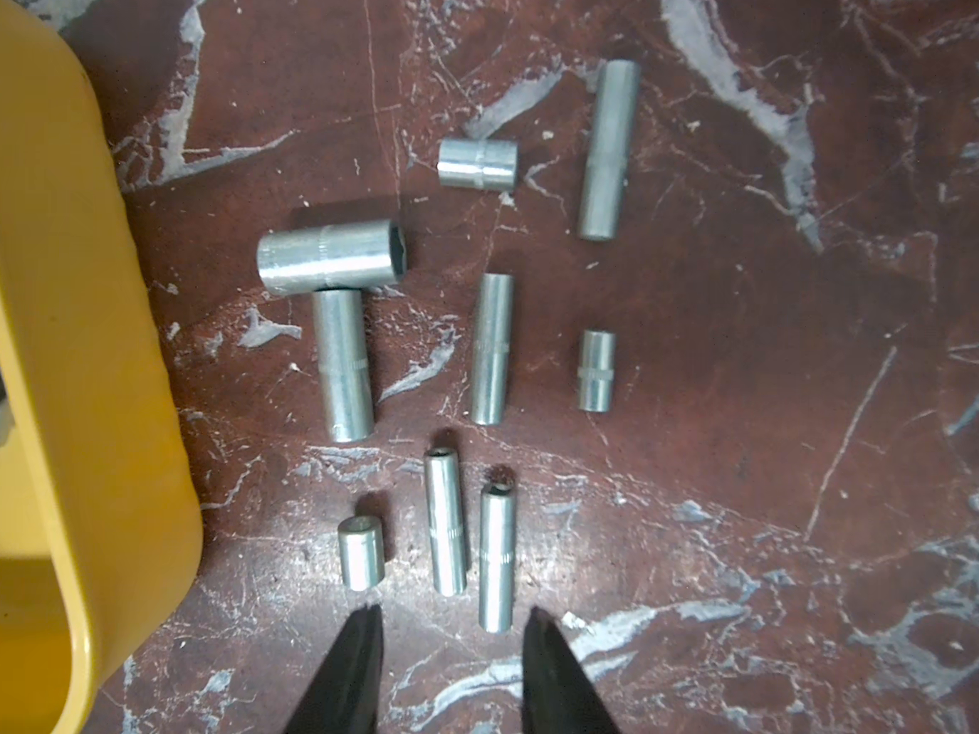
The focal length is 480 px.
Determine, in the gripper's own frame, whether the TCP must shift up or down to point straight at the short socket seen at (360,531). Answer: Down
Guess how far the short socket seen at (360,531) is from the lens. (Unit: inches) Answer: 6.7in
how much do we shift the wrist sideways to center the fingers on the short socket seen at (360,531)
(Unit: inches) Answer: Left: 1.2in
